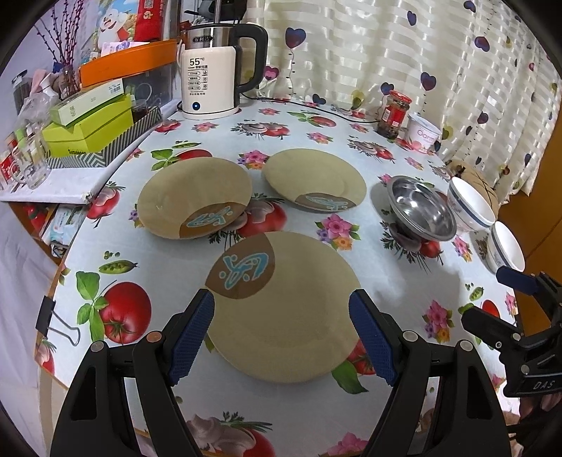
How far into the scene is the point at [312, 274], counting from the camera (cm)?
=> ~21.2 cm
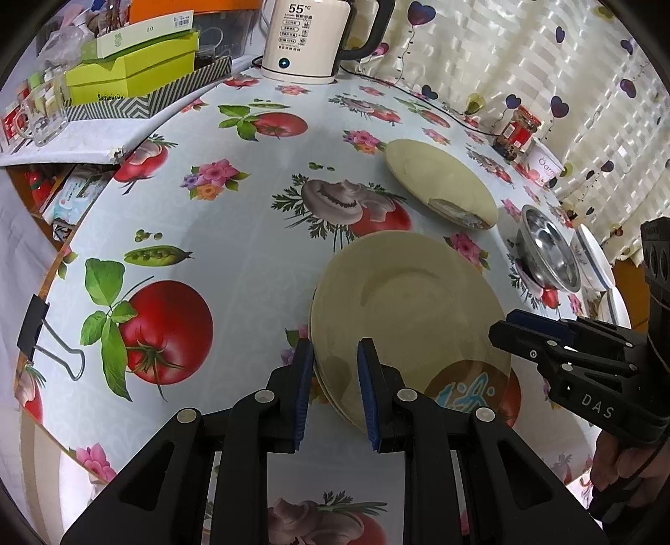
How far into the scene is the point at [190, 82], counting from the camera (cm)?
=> ~26.0 cm
